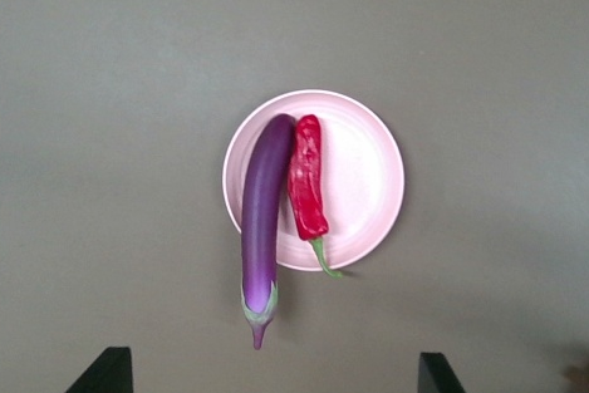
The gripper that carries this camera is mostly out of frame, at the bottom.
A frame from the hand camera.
How far past the fingertips, in the pointing direction, is the pink plate at (366, 178), in inches? Reply in plain English. Counting only the direction the gripper points, the pink plate at (366, 178) is ahead of the jaw tips by 15.4 inches.
Is the robot's tool lined up with the pink plate at (366, 178), allowing 2 inches of error? no
